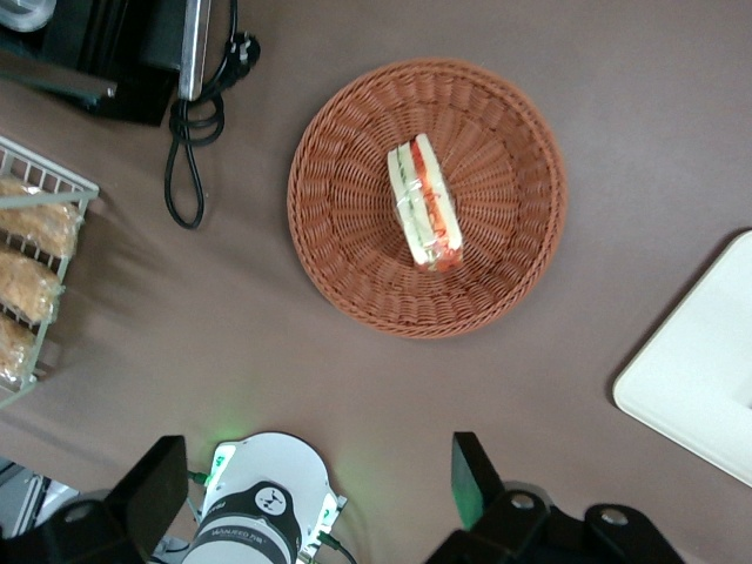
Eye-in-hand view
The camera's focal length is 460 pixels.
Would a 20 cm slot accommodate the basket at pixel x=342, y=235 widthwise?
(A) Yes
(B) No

B

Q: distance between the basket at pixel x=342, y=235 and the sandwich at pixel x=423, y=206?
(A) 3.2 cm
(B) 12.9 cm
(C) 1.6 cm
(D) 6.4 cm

B

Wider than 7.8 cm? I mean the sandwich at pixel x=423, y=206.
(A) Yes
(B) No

B

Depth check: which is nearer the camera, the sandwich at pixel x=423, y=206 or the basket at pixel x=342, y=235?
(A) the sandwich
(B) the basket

A

